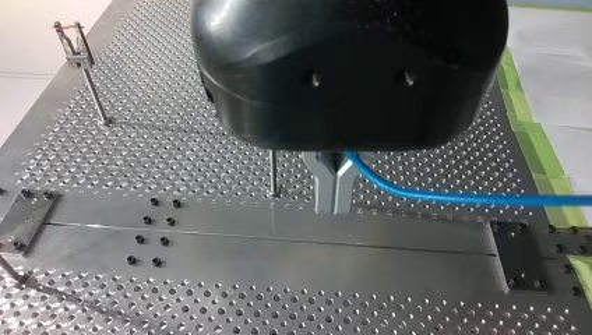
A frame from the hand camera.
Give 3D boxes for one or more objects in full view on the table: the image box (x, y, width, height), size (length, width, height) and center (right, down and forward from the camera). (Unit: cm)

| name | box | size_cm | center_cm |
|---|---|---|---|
| metal post | [268, 149, 11, 48] | [1.5, 1.3, 6.8] | [-3.0, 1.1, 56.8] |

